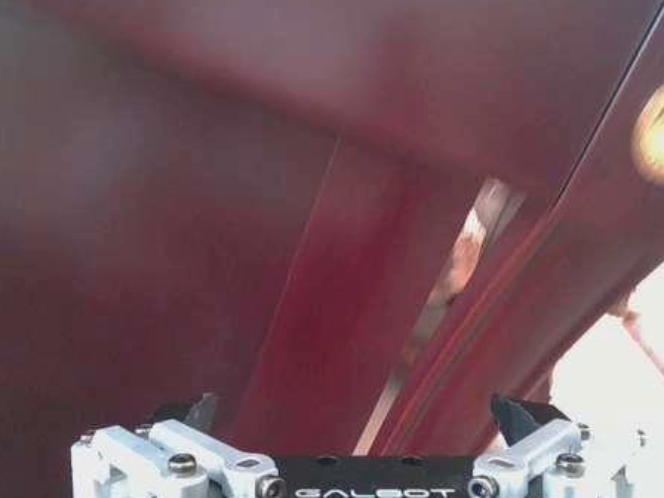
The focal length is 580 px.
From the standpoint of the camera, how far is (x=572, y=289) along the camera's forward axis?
33.3 centimetres

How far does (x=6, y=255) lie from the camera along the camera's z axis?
0.79 meters

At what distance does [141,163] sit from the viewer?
0.73 m

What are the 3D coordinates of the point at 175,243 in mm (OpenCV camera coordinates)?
(-206, -6, 765)

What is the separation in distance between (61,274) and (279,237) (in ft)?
1.02

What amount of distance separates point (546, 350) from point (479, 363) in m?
0.04

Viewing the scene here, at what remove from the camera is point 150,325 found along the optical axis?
80.6cm

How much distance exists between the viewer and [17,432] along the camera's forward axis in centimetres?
77.8

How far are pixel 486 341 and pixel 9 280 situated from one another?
2.304 feet

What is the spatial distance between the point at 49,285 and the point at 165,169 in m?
0.24

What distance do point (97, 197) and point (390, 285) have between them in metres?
0.40

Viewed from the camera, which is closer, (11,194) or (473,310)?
(473,310)

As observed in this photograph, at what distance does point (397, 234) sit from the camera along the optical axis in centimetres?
73.8

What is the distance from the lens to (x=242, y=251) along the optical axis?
0.76 m

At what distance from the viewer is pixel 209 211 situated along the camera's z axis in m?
0.75

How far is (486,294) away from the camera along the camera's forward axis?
344 mm

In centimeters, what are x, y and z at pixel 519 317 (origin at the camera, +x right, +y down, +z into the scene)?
(11.2, 4.1, 34.5)

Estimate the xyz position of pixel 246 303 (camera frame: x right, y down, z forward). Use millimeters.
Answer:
(-115, 74, 785)

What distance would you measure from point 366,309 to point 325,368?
0.359 ft

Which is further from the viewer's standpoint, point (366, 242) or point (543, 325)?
point (366, 242)

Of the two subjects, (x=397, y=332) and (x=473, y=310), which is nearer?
(x=473, y=310)
